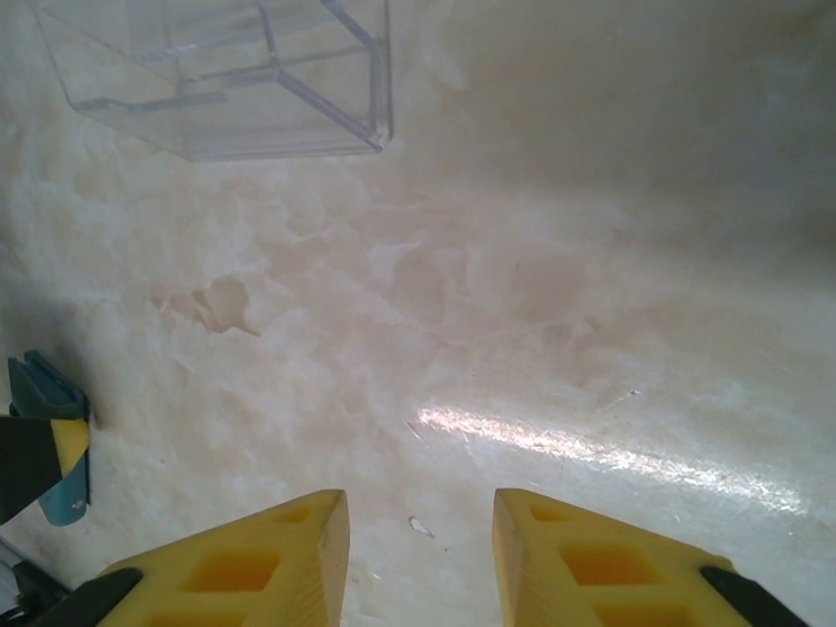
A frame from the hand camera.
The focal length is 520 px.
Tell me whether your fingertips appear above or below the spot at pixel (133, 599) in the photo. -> above
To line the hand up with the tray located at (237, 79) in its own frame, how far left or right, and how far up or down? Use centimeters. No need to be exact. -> 7 to the left, 7 up
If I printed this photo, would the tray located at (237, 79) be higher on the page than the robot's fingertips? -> yes
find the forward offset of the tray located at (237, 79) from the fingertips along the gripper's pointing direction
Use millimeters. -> 147
